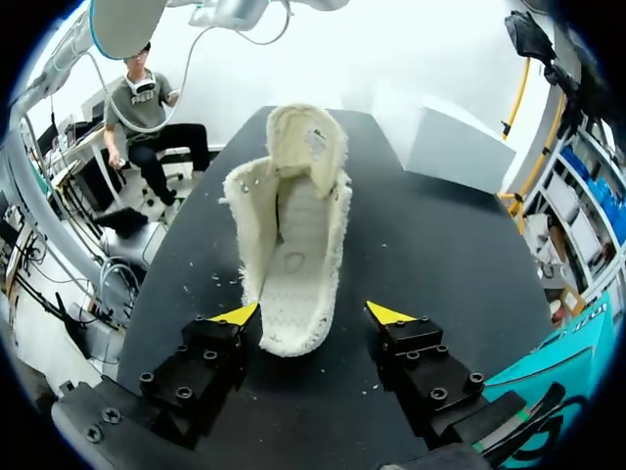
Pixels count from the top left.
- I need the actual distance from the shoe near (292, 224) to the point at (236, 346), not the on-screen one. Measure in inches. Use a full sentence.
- distance from the shoe near (292, 224) to the point at (236, 346) is roughly 7.1in
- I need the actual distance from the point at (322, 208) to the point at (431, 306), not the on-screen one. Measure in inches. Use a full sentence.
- distance from the point at (322, 208) to the point at (431, 306) is roughly 7.2in
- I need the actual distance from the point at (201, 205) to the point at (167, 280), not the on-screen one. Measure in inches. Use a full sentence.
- distance from the point at (201, 205) to the point at (167, 280) is roughly 4.9in
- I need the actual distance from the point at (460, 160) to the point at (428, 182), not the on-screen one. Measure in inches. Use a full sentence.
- distance from the point at (460, 160) to the point at (428, 182) is roughly 3.7in
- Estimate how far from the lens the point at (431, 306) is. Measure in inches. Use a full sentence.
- The camera depth at the point at (431, 306) is 7.7in.
